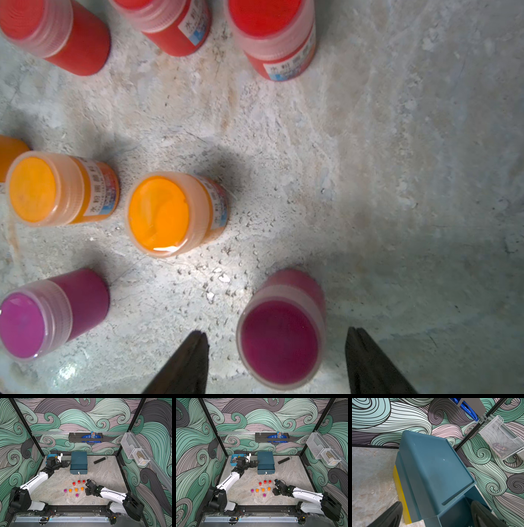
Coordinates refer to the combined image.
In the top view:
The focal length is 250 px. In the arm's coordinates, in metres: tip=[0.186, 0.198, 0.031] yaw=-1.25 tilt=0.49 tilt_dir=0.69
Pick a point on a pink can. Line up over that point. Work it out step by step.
Pink can: pixel (279, 342)
Where the gripper would land: (273, 343)
Offset right in the picture ≈ 0.004 m
Offset up in the picture ≈ 0.005 m
Picture right, in the arm's axes = (cos(yaw), sin(yaw)) = (cos(-1.25), sin(-1.25)) = (0.315, -0.949)
Picture up, in the arm's axes = (-sin(yaw), cos(yaw)) = (0.949, 0.315)
Move = offset right × picture right + offset up × picture up = 0.004 × (0.315, -0.949) + 0.005 × (0.949, 0.315) = (0.006, -0.002) m
Target = tip + move = (0.186, 0.198) + (0.006, -0.002) = (0.192, 0.196) m
Length of the move = √(0.006² + (-0.002)²) = 0.006 m
Already lined up (within 0.02 m)? 0.006 < 0.02, so yes
